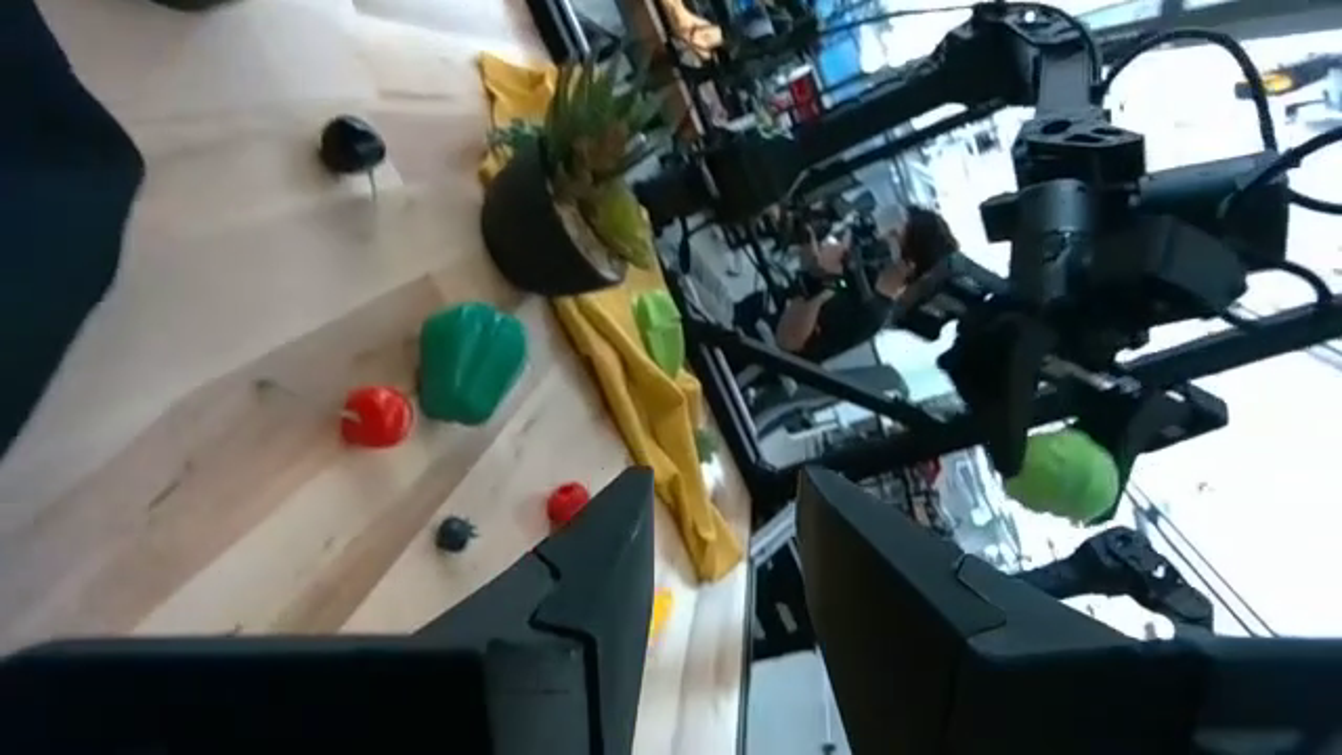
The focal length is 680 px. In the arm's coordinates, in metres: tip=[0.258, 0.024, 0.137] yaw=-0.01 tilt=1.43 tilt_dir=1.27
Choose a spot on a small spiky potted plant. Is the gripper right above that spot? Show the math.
Small spiky potted plant: at (567, 229)
Where the gripper would land: (80, 705)
Offset right in the image ~ 0.048 m
Offset up in the image ~ 0.280 m
Image right, in the arm's axes = (cos(yaw), sin(yaw)) = (cos(-0.01), sin(-0.01)) = (1.000, -0.010)
Image up, in the arm's axes = (-sin(yaw), cos(yaw)) = (0.010, 1.000)
Move = offset right * image right + offset up * image up = 0.048 * (1.000, -0.010) + 0.280 * (0.010, 1.000) = (0.051, 0.280) m
Goal = tip + move = (0.258, 0.024) + (0.051, 0.280) = (0.309, 0.304) m
Distance to move = sqrt(0.051**2 + 0.280**2) = 0.285 m
Lined up (within 0.02 m)? 0.285 >= 0.02, so no
